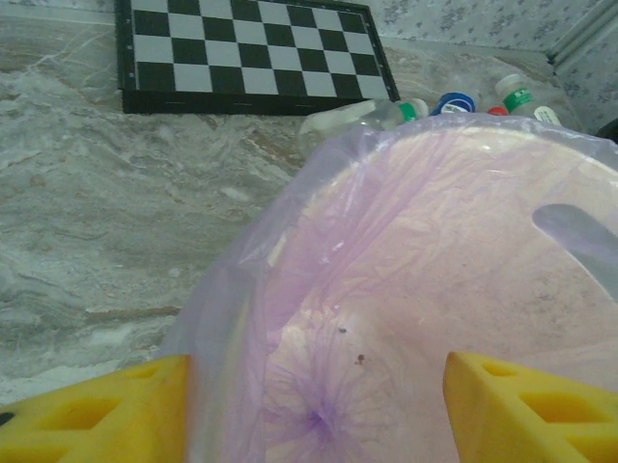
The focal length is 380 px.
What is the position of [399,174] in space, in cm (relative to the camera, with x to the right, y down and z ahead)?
(3.7, -2.5, 16.6)

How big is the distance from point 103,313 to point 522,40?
2.836ft

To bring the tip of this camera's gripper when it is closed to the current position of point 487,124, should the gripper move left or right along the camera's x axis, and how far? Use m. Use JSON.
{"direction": "right", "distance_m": 0.072}

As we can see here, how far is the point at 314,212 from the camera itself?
0.410 feet

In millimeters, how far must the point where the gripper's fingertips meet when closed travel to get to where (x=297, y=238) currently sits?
45

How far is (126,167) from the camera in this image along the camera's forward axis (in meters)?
0.42

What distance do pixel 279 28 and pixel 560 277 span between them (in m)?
0.46

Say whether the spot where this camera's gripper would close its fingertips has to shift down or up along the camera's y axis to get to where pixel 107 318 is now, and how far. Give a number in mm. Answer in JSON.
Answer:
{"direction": "down", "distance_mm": 48}

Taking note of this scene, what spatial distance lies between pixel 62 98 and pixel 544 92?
2.598 ft

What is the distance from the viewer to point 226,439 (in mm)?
76

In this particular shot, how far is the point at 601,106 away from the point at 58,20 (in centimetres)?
93.9

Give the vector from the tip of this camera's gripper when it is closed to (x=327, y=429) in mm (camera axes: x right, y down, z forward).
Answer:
(13, 163, 285)

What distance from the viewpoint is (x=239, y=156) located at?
0.47 meters

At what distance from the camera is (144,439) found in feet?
0.22

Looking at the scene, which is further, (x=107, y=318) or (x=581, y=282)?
(x=107, y=318)

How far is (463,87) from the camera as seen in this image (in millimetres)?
648

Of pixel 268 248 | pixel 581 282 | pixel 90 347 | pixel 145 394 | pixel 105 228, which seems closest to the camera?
pixel 145 394

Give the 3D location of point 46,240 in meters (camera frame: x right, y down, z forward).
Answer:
(-0.262, 0.008, 0.367)

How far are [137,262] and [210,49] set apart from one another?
0.892ft

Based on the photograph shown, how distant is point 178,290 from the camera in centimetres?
38.7

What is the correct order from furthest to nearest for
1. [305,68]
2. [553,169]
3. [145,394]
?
1. [305,68]
2. [553,169]
3. [145,394]

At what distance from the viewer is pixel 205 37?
467mm

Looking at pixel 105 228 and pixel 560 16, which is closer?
pixel 105 228

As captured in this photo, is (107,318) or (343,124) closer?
(107,318)

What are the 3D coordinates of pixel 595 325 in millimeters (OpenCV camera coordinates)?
(185, 62, 246)

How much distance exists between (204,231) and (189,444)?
1.162 ft

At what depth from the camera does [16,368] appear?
324 millimetres
